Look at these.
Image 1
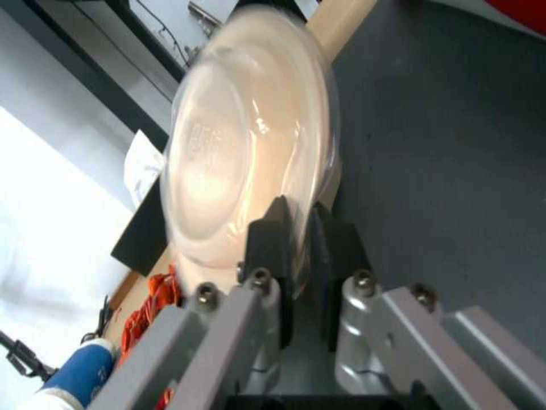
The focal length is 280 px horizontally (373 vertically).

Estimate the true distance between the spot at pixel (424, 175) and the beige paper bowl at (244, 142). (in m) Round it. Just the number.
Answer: 0.10
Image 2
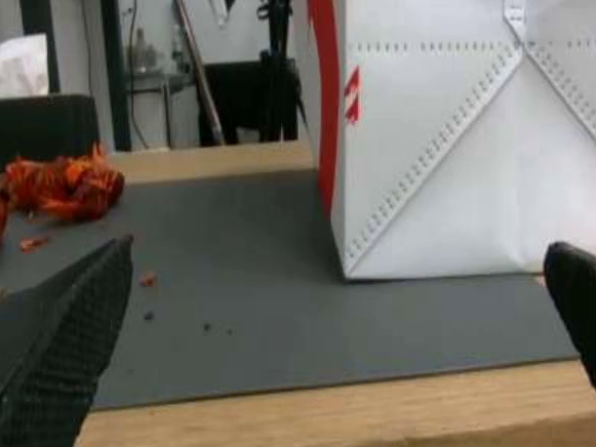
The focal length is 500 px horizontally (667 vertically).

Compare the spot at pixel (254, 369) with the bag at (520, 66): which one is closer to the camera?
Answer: spot at pixel (254, 369)
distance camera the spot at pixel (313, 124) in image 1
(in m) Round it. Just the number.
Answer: 0.14
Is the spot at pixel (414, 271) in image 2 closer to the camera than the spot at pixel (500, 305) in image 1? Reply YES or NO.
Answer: NO
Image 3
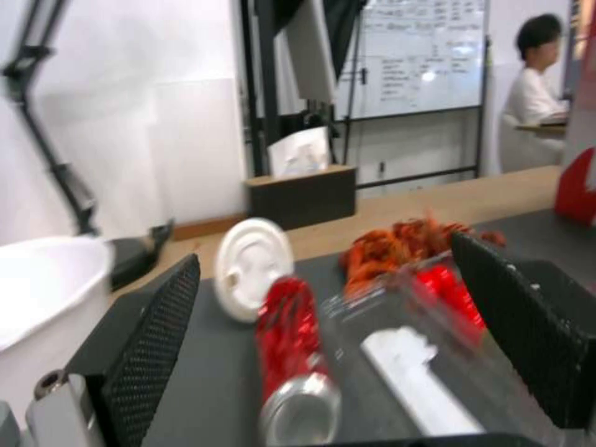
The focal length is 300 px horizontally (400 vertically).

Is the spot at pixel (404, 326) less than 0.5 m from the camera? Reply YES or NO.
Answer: YES
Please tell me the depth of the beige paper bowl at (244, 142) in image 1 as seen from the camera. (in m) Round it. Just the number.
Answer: 0.16
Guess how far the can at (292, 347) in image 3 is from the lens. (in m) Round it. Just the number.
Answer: 0.23
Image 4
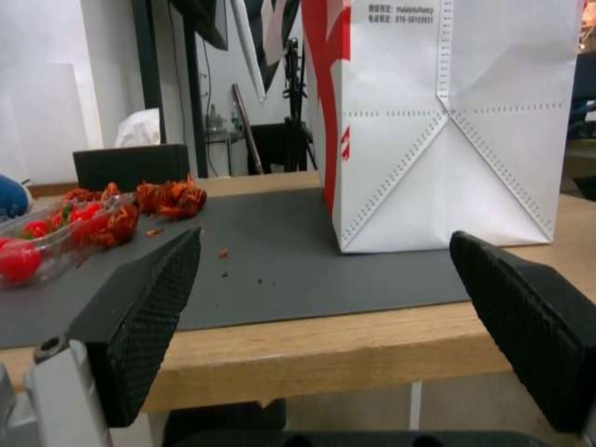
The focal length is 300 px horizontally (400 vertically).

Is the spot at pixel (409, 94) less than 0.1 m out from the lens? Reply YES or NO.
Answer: NO
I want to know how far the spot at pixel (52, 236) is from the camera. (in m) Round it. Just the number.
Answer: 0.29
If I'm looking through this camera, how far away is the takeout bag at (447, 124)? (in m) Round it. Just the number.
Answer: 0.26
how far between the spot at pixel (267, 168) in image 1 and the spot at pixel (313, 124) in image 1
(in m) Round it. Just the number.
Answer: 0.03
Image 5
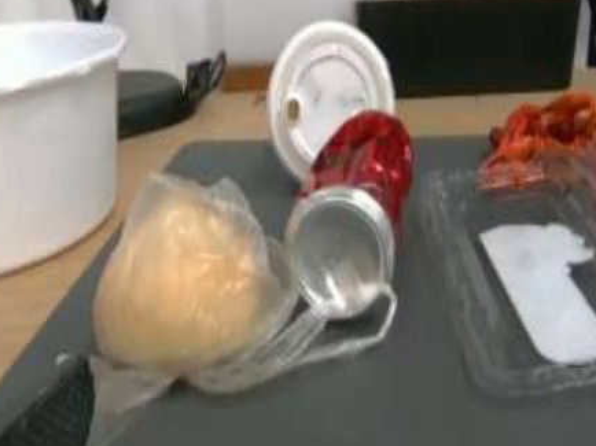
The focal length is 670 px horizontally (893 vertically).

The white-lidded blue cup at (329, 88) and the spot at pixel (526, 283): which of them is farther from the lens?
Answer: white-lidded blue cup at (329, 88)
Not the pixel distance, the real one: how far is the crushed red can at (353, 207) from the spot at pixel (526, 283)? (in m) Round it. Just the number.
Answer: 0.11
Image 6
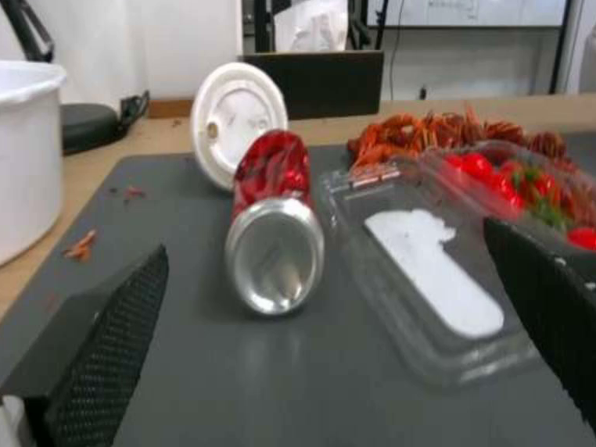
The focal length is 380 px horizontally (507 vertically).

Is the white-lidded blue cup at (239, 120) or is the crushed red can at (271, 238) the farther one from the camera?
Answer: white-lidded blue cup
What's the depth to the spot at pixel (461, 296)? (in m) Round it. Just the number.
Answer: 0.23
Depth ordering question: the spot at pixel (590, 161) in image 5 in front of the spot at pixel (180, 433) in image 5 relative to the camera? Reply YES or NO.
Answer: NO
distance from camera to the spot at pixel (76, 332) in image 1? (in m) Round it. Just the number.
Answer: 0.78
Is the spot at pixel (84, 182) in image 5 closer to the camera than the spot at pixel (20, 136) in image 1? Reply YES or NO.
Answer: YES
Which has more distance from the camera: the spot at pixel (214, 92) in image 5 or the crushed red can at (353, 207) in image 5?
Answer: spot at pixel (214, 92) in image 5
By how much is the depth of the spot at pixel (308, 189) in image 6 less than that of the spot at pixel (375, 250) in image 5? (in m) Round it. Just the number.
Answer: 0.06
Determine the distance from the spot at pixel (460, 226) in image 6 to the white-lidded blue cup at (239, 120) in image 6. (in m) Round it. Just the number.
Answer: 0.20
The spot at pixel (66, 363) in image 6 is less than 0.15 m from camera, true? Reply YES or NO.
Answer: YES
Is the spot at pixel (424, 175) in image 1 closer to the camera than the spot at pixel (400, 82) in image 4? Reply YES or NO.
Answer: YES
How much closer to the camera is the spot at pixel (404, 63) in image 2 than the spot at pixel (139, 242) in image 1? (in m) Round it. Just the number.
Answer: 0.30
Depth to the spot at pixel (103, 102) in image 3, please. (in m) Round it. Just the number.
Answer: 0.58
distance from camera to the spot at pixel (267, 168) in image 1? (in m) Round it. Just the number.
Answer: 0.15
